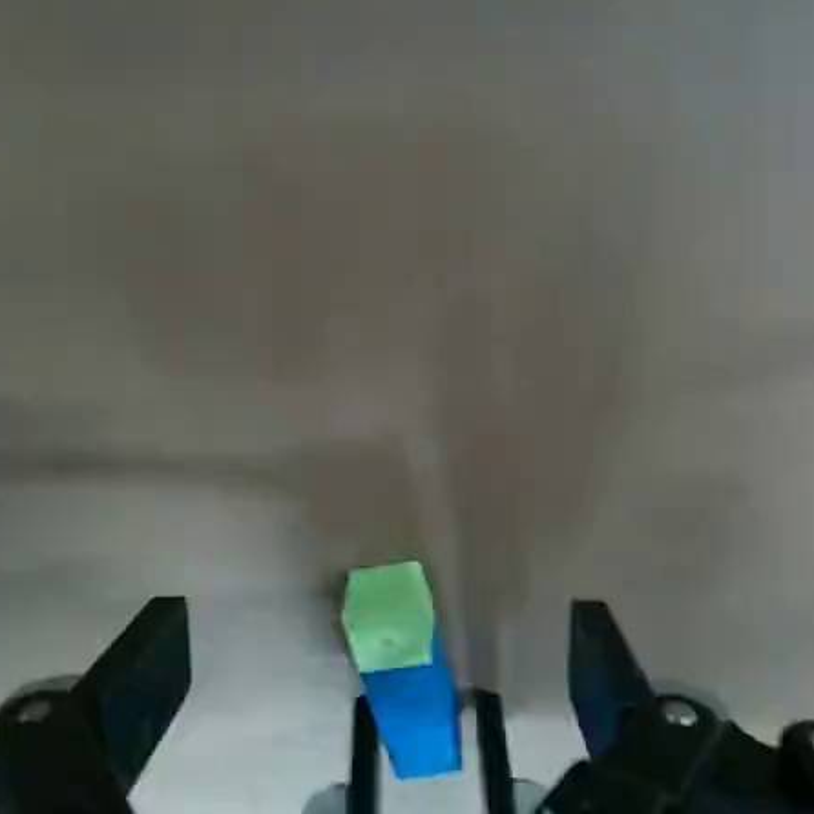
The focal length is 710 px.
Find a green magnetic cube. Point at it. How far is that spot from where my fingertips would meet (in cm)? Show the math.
Where the fingertips would meet: at (383, 615), depth ≈ 15.6 cm
Green magnetic cube: at (387, 614), depth ≈ 17.1 cm
Ahead = object depth - fingertip depth = 17.1 - 15.6 = 1.5 cm
Right of the fingertips ≈ 0.0 cm
Down from the fingertips ≈ 0.4 cm
Distance = √(ahead² + right² + down²) = √(1.5² + 0.0² + 0.4²) = 1.6 cm
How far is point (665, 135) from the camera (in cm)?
15.1
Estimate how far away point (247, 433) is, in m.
0.181
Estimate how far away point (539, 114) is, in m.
0.151
